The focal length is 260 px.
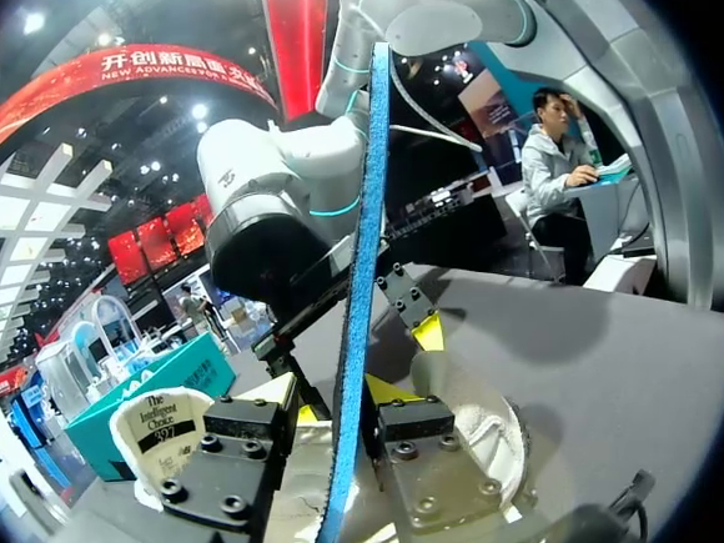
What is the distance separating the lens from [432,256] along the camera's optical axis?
2385mm

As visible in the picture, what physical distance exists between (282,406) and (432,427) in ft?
0.17

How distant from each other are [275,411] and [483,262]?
279.4 cm

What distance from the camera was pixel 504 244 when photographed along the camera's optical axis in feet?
8.62

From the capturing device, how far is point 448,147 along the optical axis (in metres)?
2.42

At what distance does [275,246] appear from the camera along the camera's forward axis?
158mm

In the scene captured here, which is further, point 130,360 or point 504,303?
point 130,360

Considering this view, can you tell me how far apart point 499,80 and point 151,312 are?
7.12m

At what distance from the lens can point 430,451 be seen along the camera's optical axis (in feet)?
0.22

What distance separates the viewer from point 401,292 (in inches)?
7.49

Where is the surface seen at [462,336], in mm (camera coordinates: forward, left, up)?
(330, -136, -86)

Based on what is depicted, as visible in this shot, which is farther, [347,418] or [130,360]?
[130,360]

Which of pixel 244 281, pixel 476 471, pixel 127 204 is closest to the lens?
pixel 476 471

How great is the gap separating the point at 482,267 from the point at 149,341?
6028mm

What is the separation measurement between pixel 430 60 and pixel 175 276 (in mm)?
7240

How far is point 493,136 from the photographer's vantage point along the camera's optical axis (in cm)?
386.7

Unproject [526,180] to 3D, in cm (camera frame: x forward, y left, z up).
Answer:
(114.7, -87.9, 48.3)

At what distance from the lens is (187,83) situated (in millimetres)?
3024

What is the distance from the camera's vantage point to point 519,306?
0.32 meters

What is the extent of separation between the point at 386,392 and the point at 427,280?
56.7 centimetres

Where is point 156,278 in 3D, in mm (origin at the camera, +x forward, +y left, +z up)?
(4746, 4695, -140)

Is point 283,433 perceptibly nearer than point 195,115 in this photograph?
Yes

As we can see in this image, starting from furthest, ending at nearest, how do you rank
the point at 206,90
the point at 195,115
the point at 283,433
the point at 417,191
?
the point at 195,115
the point at 206,90
the point at 417,191
the point at 283,433
